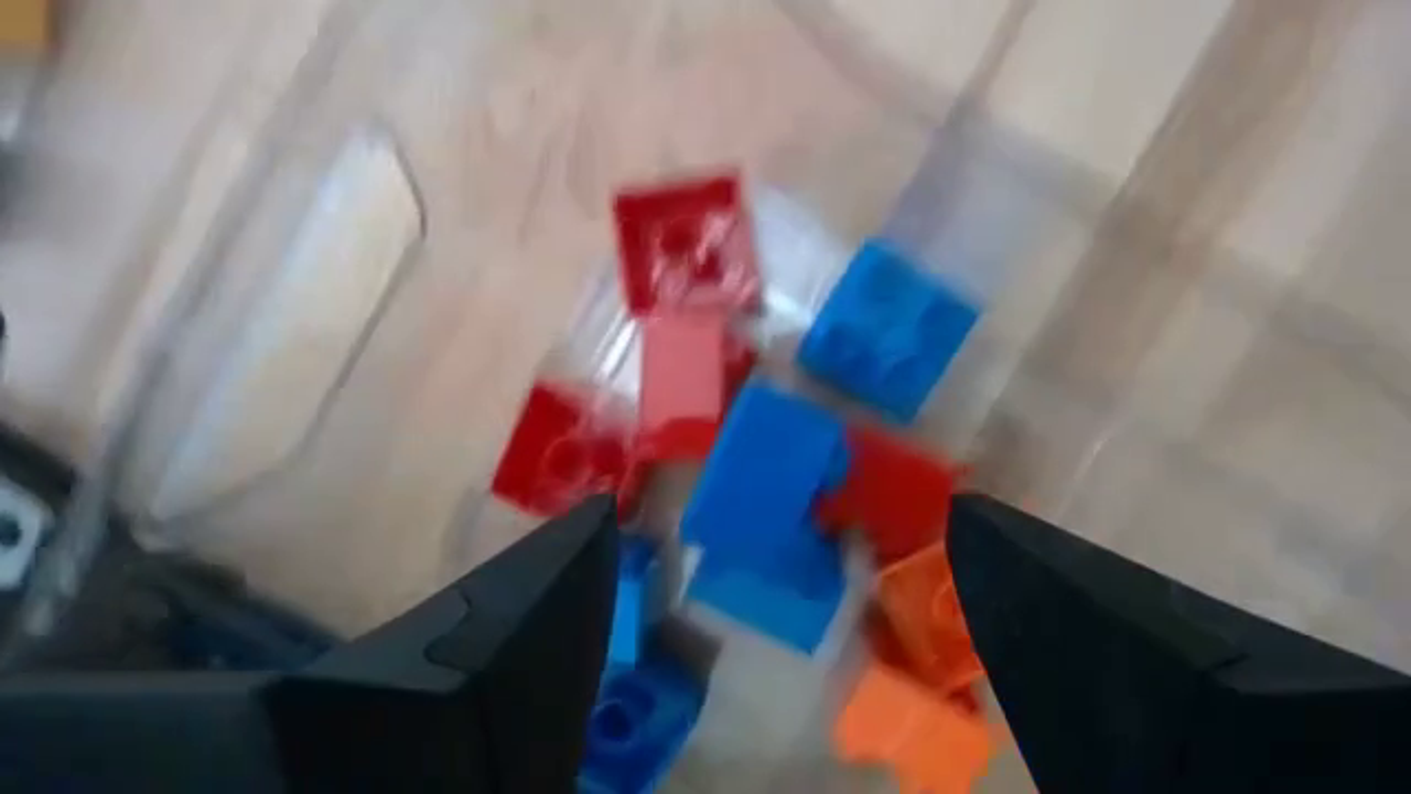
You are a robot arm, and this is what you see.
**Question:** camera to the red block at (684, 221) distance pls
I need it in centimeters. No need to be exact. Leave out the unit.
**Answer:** 17

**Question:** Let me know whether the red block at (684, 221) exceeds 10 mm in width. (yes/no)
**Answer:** Yes.

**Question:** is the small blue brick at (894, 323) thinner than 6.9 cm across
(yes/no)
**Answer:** Yes.

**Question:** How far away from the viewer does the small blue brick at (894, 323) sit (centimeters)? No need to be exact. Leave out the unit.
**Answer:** 17

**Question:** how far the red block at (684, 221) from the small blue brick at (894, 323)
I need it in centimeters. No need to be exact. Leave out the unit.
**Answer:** 5

